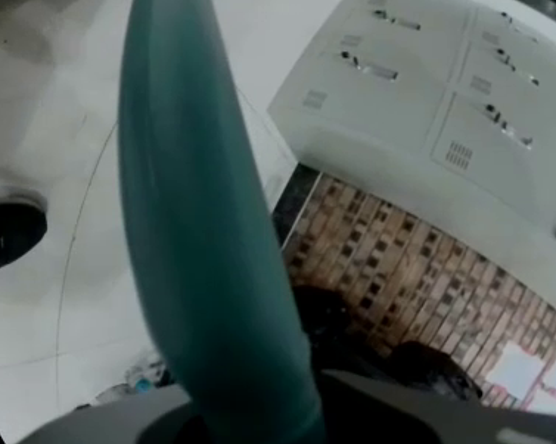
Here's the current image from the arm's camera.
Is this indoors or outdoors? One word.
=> Indoors
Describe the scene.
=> A long, curved green object fills the middle of a tilted view, with a pale floor on the left and part of a dark shoe at the left edge. At the upper right are pale metal locker doors with vents and latches, next to a surface patterned in brown and tan mosaic. Dark objects and pieces of white paper or similar sheets are near the lower right.
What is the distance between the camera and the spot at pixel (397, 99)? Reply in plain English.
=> The camera is separated from the spot at pixel (397, 99) by 544 mm.
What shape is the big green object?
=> Long, curved and tapering
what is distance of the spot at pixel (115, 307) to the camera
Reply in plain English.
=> The depth of the spot at pixel (115, 307) is 471 mm.
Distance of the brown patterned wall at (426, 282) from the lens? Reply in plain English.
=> Along the camera's viewing axis, the brown patterned wall at (426, 282) is 756 mm out.
